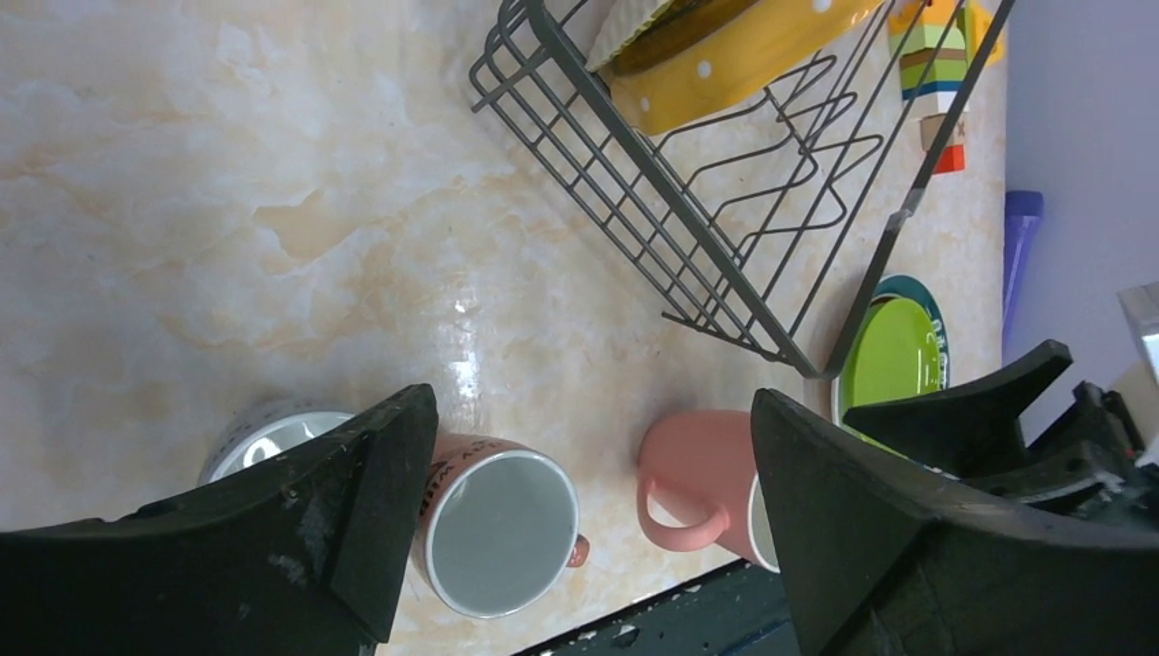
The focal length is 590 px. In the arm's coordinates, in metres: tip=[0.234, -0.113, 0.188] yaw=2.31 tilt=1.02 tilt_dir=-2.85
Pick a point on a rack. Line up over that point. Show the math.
Rack: at (759, 174)
Where the gripper would land: (386, 369)
Offset right in the image ≈ 0.276 m
Offset up in the image ≈ 0.139 m
Image right, in the arm's axes = (cos(yaw), sin(yaw)) = (cos(2.31), sin(2.31)) = (-0.674, 0.739)
Image up, in the arm's axes = (-sin(yaw), cos(yaw)) = (-0.739, -0.674)
Move = offset right × image right + offset up × image up = 0.276 × (-0.674, 0.739) + 0.139 × (-0.739, -0.674) = (-0.289, 0.110) m
Target = tip + move = (0.234, -0.113) + (-0.289, 0.110) = (-0.055, -0.003) m
Distance to move = √((-0.289)² + 0.110²) = 0.309 m
Lined up already (within 0.02 m)? 0.309 ≥ 0.02, so no
